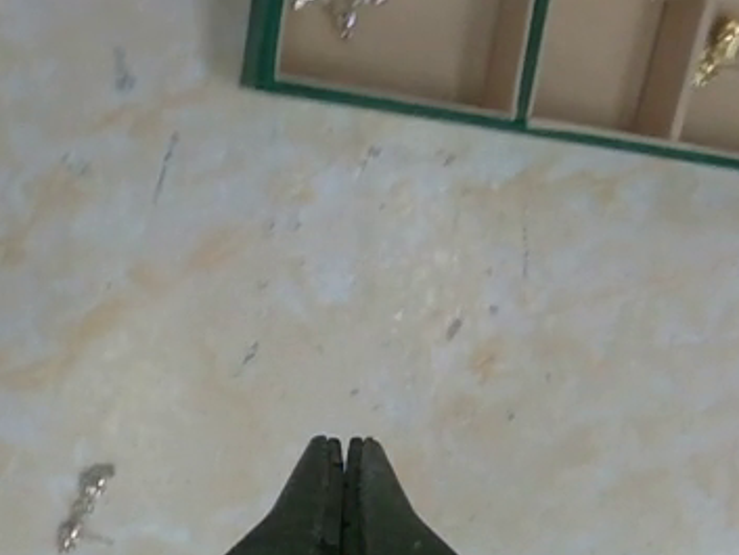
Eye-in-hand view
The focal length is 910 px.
### In the actual world, pixel [114, 193] is how far from pixel [626, 413], in cm?
18cm.

### How far do you reckon pixel [536, 331] is from pixel [285, 321], in cm?
8cm.

### Does pixel [626, 413] or pixel [589, 34] sit farther from the camera?
Pixel [626, 413].

### Camera distance of pixel [536, 331], in cm?
28cm.

### Would you say pixel [394, 367] or pixel [114, 193] is farther from the camera?
Pixel [394, 367].

### How far apart, point to point, are pixel [589, 34] and pixel [132, 518], in cm?
18cm.

### Need depth of pixel [285, 321] from the camera. Use cm.
25cm.

### Camera distance of pixel [132, 518], in cm?
25cm.

